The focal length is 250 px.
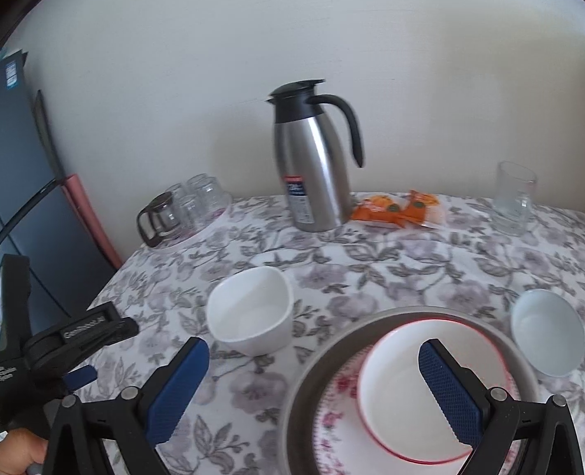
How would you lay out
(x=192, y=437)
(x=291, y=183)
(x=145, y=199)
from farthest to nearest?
(x=145, y=199) > (x=291, y=183) > (x=192, y=437)

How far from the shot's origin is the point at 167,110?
2.099ft

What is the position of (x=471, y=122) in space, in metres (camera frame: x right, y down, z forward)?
(0.364, -0.256, 0.391)

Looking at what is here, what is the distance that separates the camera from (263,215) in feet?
1.94

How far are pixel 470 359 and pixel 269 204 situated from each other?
0.56 meters

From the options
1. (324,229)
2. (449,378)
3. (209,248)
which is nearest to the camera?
(449,378)

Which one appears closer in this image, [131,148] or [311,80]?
[311,80]

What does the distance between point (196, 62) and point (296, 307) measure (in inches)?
25.70

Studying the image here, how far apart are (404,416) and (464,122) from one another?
53.5 centimetres

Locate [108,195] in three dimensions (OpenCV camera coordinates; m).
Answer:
(-0.931, -0.238, 1.022)

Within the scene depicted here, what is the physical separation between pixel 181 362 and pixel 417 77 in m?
0.56

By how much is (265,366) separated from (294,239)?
0.839 feet

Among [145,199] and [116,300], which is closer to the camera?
[116,300]

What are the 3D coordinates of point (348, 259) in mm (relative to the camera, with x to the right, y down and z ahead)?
(88, 33, 390)

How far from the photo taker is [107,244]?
51.16 inches

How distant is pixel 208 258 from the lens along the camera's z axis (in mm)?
507

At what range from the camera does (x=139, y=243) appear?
1153mm

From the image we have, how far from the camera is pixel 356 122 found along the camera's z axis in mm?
356

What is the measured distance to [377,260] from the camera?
371 millimetres

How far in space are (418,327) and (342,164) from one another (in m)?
0.33

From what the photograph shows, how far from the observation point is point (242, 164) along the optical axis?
670 mm

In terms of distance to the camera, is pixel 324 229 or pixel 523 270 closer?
pixel 523 270

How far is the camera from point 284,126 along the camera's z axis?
15.61 inches
